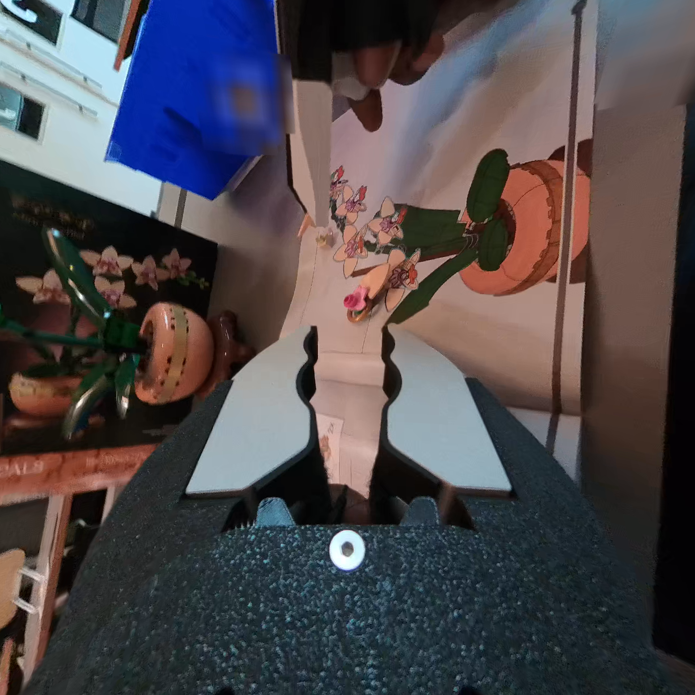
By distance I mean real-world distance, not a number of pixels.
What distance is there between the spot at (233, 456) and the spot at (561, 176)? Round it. ~6 inches
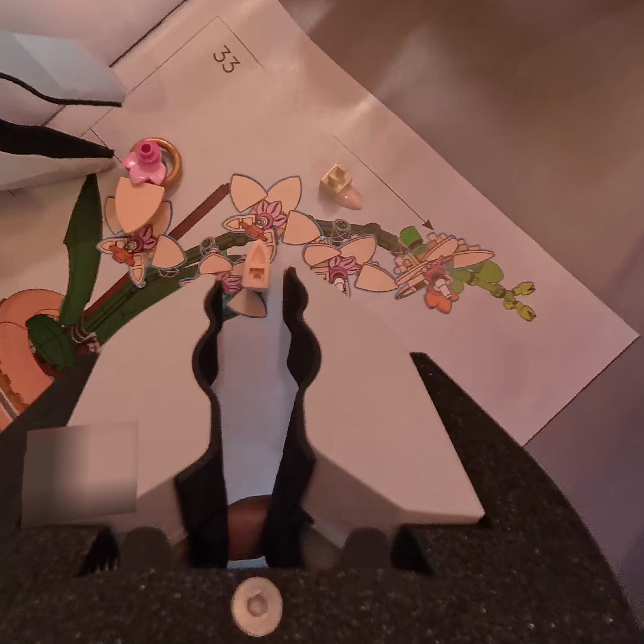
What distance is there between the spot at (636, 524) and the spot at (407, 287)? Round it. ~4 inches
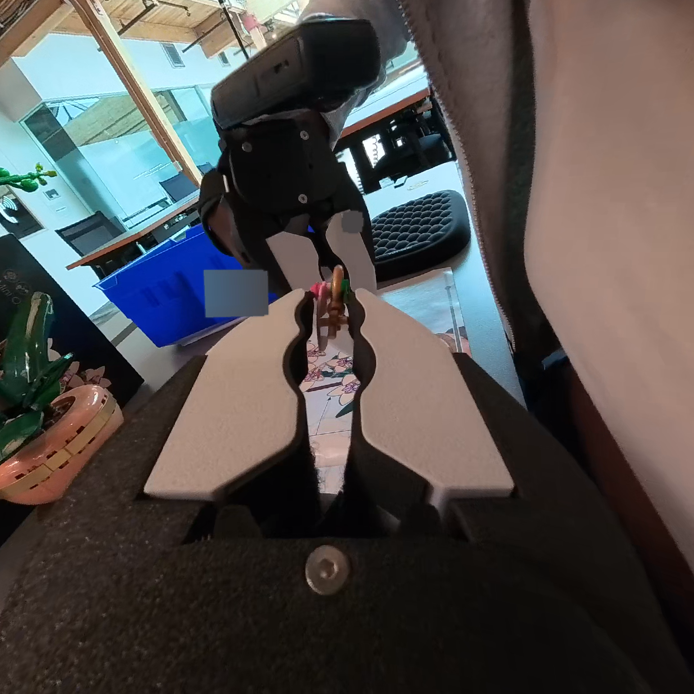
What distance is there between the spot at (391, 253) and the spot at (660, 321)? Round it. ~12 inches
